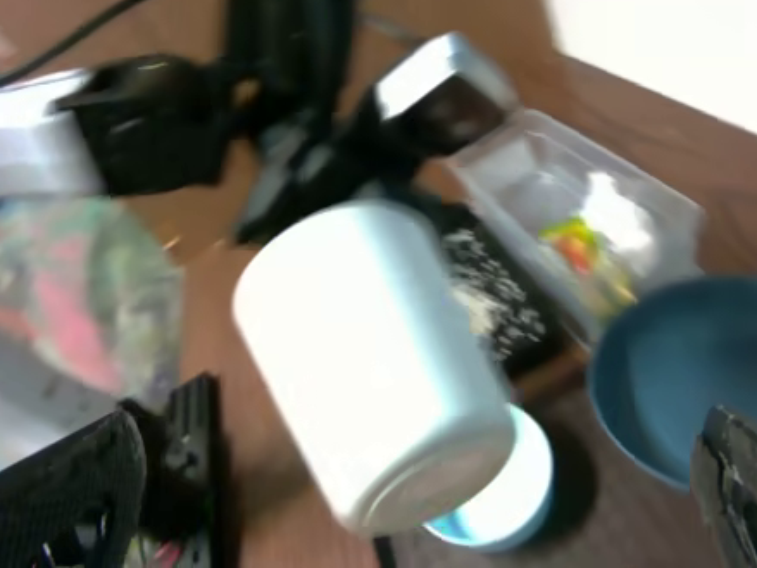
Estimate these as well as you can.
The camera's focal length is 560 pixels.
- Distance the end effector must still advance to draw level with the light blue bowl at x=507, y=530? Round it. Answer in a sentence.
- The along-axis distance from the fingertips to the light blue bowl at x=507, y=530 works out to 22 cm.
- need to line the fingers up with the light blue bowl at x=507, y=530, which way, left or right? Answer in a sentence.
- To line up with the light blue bowl at x=507, y=530, the gripper must shift right.
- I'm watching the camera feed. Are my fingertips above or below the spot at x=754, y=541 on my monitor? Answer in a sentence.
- The fingertips appear above the spot at x=754, y=541 in the 2D image.
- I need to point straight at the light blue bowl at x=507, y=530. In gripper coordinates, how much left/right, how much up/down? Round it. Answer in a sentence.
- Aligning the claw with the light blue bowl at x=507, y=530 in gripper coordinates takes 7 cm to the right and 28 cm down.
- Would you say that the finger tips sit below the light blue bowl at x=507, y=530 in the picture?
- No.
